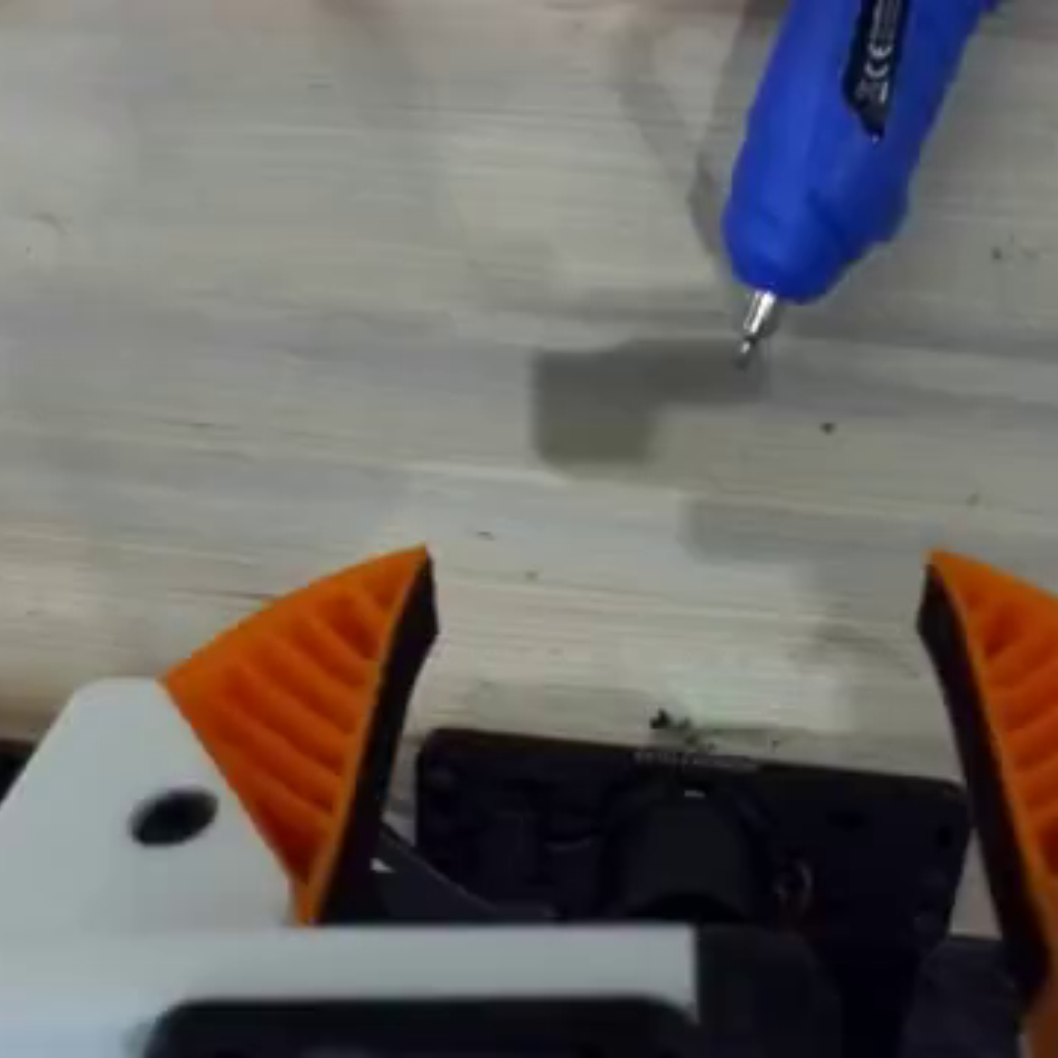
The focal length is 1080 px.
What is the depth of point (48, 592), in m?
0.384
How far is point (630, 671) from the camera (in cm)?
38.4
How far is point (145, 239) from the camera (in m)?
0.334
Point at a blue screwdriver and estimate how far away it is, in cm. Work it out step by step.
Position in the image: (862, 60)
Endpoints: (749, 133), (906, 198)
Size in the image = sqrt((906 - 749)**2 + (198 - 133)**2) = 170 px
True size ~ 4.5 cm
Distance = focal length * true size / size in the image = 1080 * 4.5 / 170 = 28.6 cm
